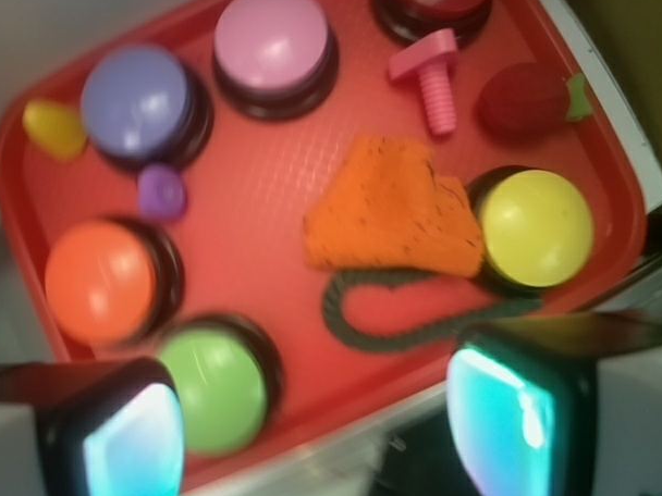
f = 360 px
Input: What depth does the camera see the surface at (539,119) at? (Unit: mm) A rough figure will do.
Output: roughly 227 mm
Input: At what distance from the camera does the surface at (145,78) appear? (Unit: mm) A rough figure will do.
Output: roughly 207 mm
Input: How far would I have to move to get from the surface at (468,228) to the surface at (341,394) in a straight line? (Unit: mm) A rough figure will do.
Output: roughly 133 mm
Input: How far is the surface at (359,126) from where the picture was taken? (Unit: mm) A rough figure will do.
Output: roughly 248 mm
